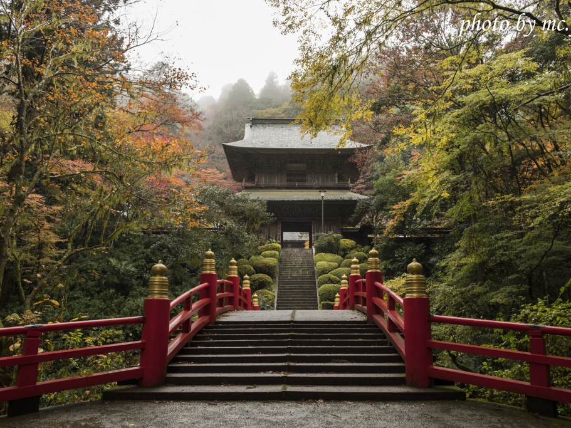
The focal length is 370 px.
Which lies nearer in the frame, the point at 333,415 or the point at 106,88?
the point at 333,415

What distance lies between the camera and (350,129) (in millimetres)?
5968

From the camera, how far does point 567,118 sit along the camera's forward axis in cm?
948

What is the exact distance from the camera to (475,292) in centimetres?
863

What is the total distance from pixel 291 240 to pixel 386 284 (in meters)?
22.5

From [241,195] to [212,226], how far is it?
287 cm

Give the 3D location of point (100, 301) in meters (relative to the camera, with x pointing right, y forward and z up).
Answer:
(-6.66, 13.56, -3.14)

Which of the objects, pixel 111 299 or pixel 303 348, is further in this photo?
pixel 111 299

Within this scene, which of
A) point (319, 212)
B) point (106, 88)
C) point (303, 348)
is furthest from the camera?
point (319, 212)

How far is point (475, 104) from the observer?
26.7 ft

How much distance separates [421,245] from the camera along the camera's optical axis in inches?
702

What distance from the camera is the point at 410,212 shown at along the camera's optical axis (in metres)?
17.6

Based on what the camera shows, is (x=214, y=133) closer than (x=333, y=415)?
No

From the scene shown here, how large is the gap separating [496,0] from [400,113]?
28.8 feet

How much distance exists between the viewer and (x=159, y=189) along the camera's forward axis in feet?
37.5

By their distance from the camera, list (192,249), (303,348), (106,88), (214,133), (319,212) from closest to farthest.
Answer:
(303,348) < (106,88) < (192,249) < (319,212) < (214,133)

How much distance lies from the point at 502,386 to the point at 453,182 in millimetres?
6797

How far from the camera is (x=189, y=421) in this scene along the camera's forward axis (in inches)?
139

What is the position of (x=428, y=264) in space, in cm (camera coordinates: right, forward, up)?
(692, 1773, -245)

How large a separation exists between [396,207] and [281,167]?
36.5 ft

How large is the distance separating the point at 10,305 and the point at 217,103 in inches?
2050

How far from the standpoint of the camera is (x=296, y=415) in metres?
3.67

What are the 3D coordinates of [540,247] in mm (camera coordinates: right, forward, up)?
(5265, 7493, -684)
